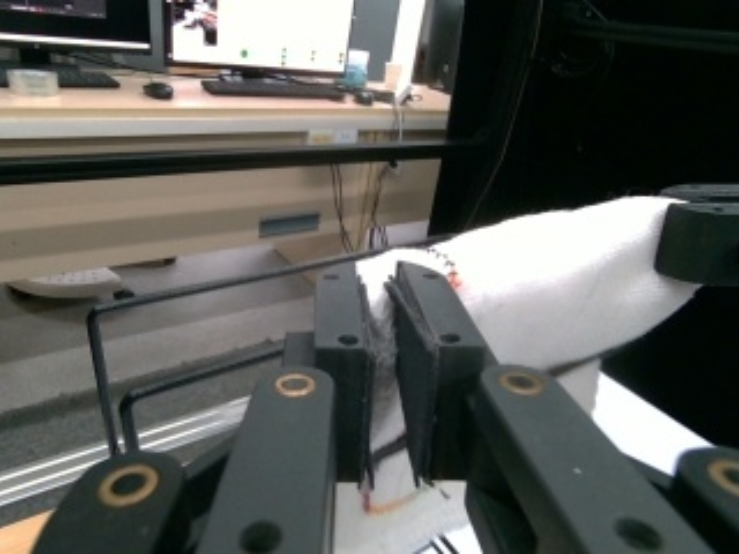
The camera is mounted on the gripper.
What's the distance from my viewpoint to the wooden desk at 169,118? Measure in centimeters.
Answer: 115.9 cm
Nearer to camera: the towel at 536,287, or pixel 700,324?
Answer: The towel at 536,287
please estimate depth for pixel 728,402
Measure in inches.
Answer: 47.3 in
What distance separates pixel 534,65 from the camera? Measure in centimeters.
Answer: 134.0 cm
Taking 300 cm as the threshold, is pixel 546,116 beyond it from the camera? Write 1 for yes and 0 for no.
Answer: 0
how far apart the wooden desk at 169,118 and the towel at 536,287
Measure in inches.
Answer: 47.7 in
